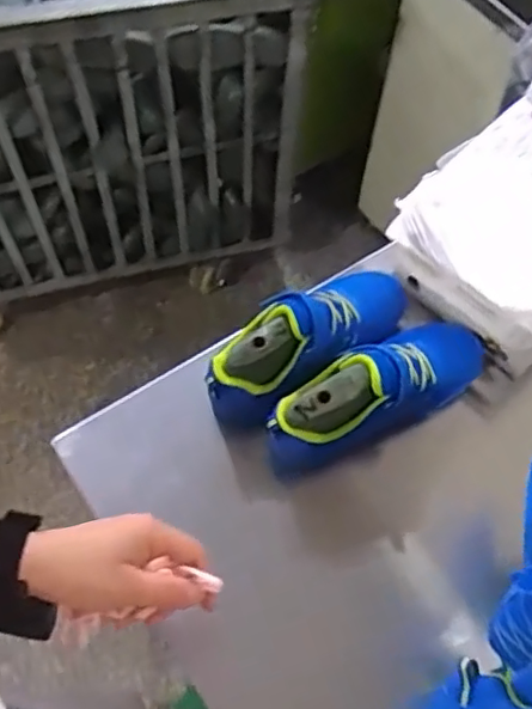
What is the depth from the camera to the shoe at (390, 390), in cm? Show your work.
Edges: (267, 452), (482, 341)
Real size across the line of sight ~ 22.7 cm
Apparent size = sqrt((482 - 267)**2 + (452 - 341)**2) = 242 px
Focal length ~ 700 px
Distance from the camera = focal length * real size / apparent size = 700 * 22.7 / 242 = 65.7 cm
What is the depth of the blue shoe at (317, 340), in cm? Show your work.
Edges: (212, 411), (397, 277)
Real size across the line of sight ~ 21.7 cm
Apparent size = sqrt((397 - 212)**2 + (411 - 277)**2) = 228 px
Distance from the camera = focal length * real size / apparent size = 700 * 21.7 / 228 = 66.6 cm
